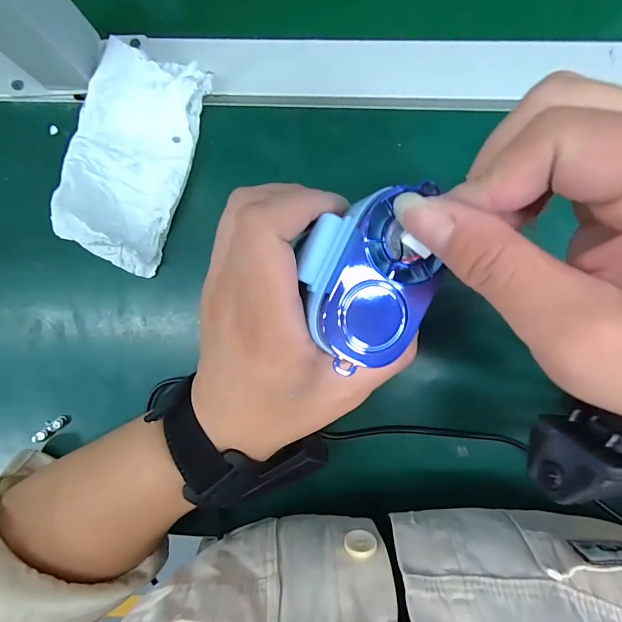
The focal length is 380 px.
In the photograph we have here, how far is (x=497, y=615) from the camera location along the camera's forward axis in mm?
148

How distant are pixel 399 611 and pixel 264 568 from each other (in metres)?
0.060

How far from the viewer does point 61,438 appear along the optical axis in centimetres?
27.2

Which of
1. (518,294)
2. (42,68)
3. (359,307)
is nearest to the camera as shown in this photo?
(518,294)

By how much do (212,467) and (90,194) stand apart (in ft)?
0.642

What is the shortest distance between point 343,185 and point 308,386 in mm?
168

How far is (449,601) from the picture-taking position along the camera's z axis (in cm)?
15.3

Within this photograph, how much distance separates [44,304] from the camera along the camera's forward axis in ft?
0.886

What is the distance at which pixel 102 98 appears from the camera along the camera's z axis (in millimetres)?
259

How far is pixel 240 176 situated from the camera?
0.888 ft

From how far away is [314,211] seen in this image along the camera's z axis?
146 millimetres

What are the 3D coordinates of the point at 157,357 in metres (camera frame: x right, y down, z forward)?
(-0.107, 0.032, 0.268)

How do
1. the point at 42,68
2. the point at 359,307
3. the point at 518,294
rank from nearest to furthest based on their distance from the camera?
the point at 518,294, the point at 359,307, the point at 42,68

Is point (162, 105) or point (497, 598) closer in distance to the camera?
point (497, 598)

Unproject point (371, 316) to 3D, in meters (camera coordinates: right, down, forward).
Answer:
(0.021, 0.002, 0.136)

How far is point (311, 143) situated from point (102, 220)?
0.148 metres

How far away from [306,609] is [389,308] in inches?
4.99

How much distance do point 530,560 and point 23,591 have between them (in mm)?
226

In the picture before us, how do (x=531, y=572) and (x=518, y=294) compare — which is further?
(x=531, y=572)

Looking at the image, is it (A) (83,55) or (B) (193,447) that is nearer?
(B) (193,447)

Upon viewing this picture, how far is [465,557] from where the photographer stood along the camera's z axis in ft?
0.550

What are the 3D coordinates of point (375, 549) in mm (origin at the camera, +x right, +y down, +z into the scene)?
(30, 110, 178)

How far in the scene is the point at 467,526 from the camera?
18.6 cm
